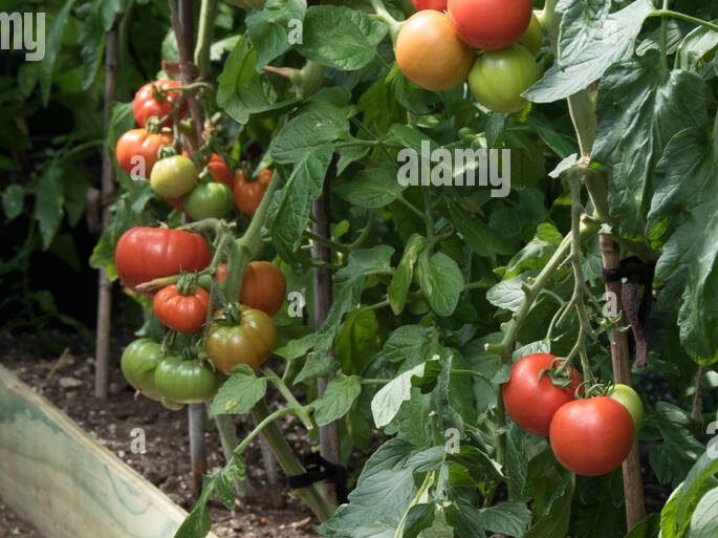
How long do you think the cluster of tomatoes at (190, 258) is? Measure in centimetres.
Best guess, 33.6 centimetres.
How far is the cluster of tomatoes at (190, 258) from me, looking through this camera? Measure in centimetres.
238.9 centimetres.
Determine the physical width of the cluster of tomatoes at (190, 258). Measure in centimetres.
I'd put it at 16.0 centimetres.
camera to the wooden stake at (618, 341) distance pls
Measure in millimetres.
It's 1898 millimetres away.
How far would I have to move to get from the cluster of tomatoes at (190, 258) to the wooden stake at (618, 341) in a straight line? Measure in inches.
My estimate is 25.2 inches.
